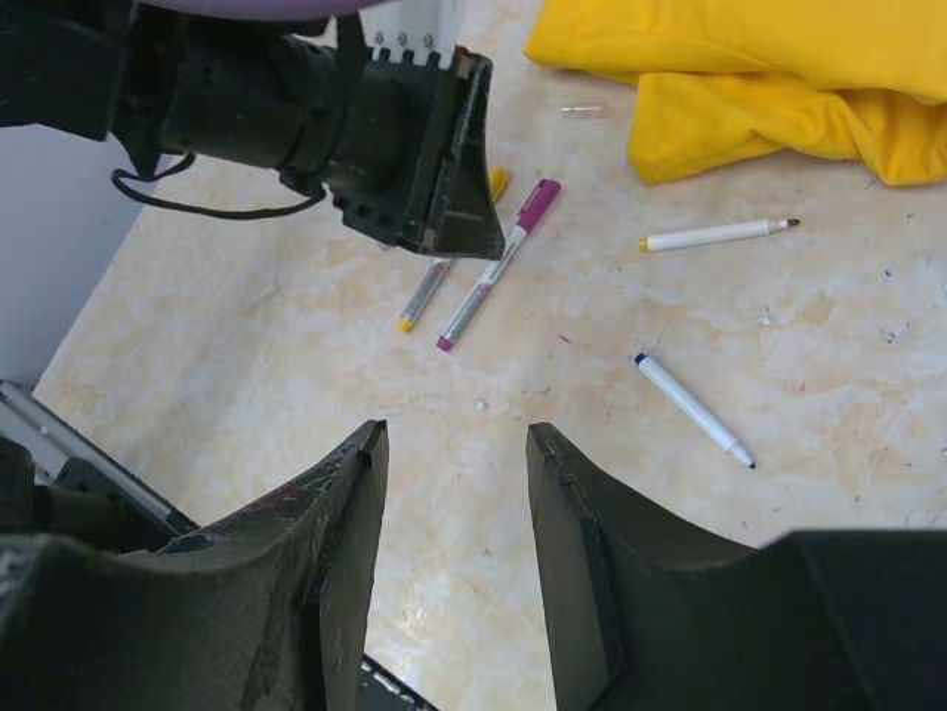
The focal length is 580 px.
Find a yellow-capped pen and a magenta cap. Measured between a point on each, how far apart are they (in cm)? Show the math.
Yellow-capped pen: pixel (438, 270), depth ≈ 41.8 cm
Magenta cap: pixel (548, 188), depth ≈ 40.0 cm
Gap across the image ≈ 9.3 cm
Depth gap = 41.8 - 40.0 = 1.8 cm
Straight-line distance = sqrt(gap across the image^2 + depth gap^2) = sqrt(9.3^2 + 1.8^2) = 9.5 cm
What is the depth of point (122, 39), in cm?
18.2
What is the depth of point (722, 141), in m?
0.326
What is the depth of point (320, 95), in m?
0.234
